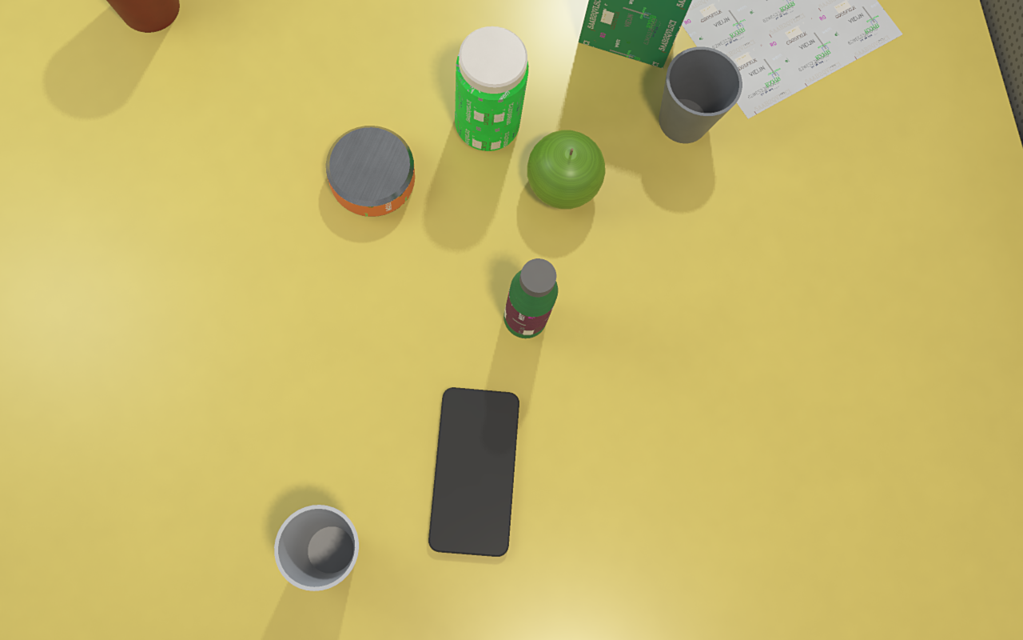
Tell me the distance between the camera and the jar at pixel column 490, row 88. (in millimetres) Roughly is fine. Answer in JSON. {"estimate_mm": 816}
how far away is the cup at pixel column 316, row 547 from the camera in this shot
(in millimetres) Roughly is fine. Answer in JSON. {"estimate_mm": 823}
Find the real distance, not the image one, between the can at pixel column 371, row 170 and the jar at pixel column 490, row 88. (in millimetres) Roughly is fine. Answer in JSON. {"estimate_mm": 149}
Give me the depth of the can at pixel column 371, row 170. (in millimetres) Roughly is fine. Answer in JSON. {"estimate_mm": 887}
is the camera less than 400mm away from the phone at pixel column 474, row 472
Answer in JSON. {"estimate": false}
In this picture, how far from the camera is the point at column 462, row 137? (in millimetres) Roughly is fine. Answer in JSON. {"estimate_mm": 928}
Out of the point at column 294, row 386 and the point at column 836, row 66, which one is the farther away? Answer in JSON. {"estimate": "point at column 836, row 66"}
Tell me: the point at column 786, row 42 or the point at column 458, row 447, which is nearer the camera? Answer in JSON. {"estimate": "point at column 458, row 447"}
